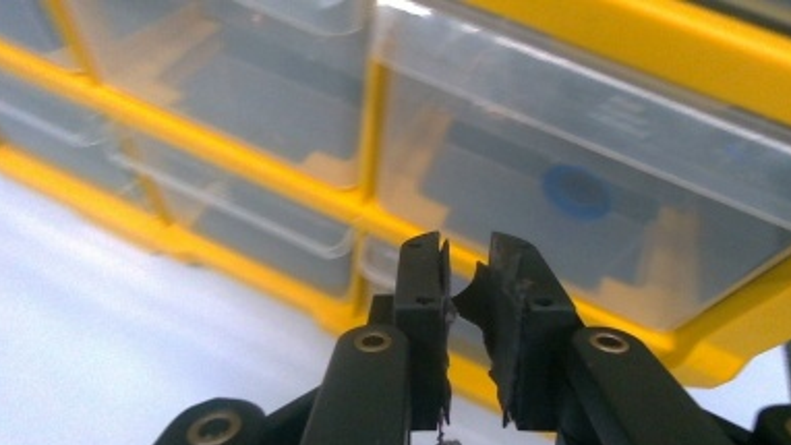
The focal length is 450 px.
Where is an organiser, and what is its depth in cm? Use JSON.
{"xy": [663, 191], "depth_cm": 11.5}
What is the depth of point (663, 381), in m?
0.06
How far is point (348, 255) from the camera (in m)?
0.20
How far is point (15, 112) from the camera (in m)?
0.20
